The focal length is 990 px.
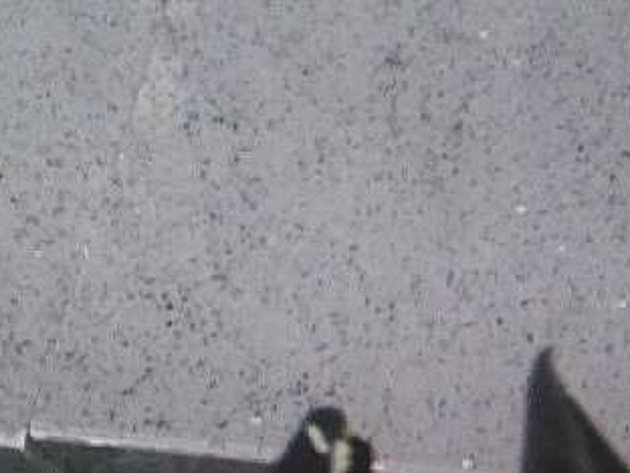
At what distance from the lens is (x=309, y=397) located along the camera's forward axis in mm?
284

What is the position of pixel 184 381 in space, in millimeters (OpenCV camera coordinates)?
(-36, 41, 289)

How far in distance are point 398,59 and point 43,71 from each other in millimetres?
120

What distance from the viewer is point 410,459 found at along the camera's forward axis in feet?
0.898

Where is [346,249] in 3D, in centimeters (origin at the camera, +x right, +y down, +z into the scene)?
(1.0, 0.4, 30.7)

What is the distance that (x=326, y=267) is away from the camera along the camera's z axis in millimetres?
304

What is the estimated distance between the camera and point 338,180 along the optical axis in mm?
319

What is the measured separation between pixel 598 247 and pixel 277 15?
140 mm

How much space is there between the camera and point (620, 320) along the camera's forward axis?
0.289 metres

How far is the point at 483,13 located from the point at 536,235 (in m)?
0.092

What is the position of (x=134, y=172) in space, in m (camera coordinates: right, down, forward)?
(-0.057, -0.020, 0.324)

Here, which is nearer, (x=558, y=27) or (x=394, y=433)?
(x=394, y=433)

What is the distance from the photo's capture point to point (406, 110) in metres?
0.331

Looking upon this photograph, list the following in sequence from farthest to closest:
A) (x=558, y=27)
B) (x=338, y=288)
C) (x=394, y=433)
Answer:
(x=558, y=27), (x=338, y=288), (x=394, y=433)

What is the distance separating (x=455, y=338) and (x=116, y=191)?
0.383 ft

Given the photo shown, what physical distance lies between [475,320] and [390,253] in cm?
3.4

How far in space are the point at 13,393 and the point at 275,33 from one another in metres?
0.146

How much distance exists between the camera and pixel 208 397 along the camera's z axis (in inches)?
11.29

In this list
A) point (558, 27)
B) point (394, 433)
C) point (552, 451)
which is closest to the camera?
point (552, 451)

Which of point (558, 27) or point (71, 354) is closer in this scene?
point (71, 354)

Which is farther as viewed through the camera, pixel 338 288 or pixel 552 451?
pixel 338 288

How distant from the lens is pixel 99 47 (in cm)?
35.0

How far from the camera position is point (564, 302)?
0.962 feet
